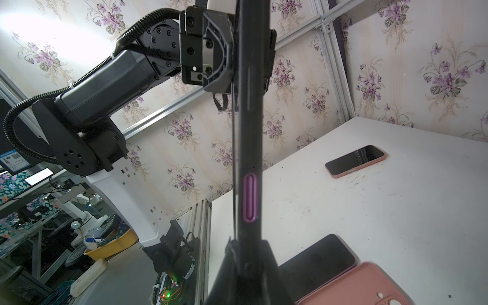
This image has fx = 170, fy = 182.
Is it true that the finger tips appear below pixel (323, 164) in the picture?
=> yes
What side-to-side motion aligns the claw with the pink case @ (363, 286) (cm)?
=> 19.1cm to the right
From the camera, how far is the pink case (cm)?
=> 27.8cm
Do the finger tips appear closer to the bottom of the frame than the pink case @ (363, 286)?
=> no
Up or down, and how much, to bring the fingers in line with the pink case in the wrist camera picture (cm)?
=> 22.2cm down
